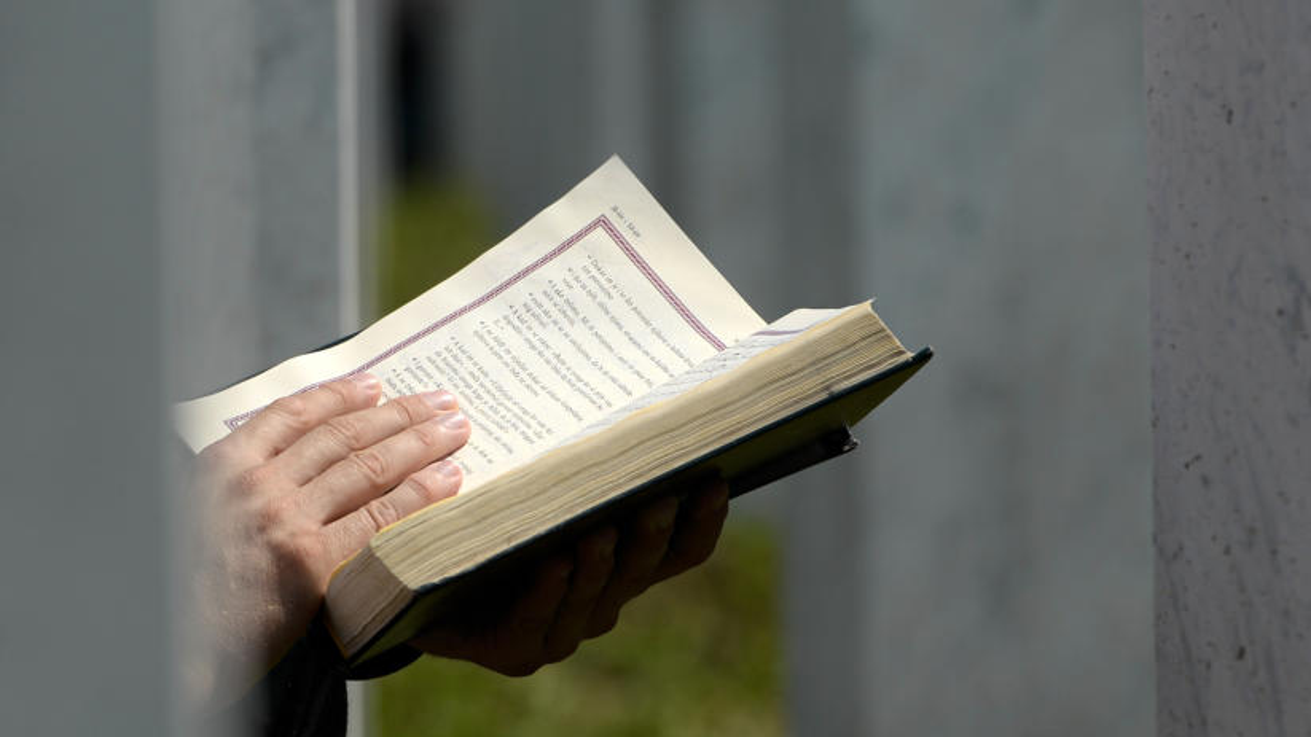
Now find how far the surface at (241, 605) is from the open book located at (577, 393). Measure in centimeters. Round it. ~14 cm
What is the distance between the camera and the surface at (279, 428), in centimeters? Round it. ~95 cm
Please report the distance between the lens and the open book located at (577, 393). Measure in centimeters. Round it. ~97 cm
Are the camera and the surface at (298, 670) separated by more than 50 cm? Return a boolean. true
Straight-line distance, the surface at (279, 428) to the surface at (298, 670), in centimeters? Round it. ~8 cm
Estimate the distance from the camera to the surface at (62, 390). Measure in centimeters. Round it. ~64 cm
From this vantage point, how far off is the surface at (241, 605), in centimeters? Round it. ~92 cm
